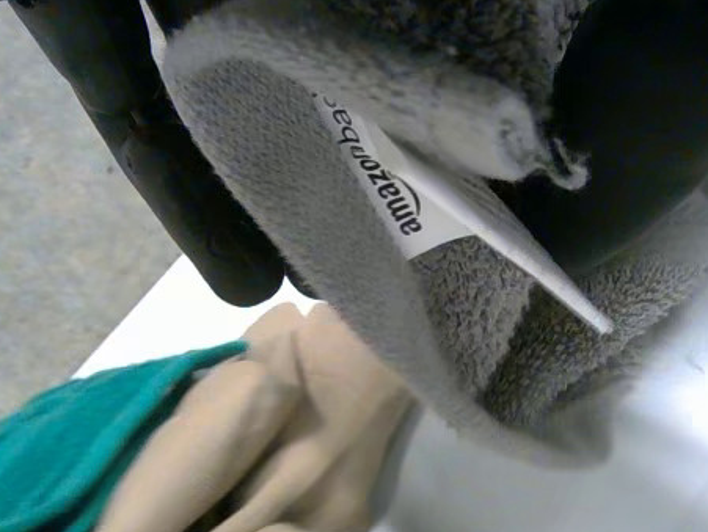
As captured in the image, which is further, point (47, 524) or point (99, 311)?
point (99, 311)

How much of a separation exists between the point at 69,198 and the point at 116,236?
5.0 centimetres

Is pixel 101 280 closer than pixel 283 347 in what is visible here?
No

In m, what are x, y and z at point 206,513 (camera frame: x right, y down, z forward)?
(-0.046, 0.078, 0.193)

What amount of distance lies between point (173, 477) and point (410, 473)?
79 millimetres

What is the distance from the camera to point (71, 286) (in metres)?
0.570

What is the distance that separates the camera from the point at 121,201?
0.563m

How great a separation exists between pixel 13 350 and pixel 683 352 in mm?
566

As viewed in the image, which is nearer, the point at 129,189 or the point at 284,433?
the point at 284,433

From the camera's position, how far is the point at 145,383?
232 mm

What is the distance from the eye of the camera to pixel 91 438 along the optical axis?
218 mm

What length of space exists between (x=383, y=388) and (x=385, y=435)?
0.057ft

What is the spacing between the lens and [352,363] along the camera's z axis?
0.765ft

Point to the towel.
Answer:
(407, 204)

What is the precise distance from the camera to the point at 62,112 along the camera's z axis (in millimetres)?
523

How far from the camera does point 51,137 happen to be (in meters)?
0.526

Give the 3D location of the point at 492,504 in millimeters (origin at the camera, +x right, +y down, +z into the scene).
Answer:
(42, 73, 182)

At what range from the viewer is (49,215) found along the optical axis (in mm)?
544
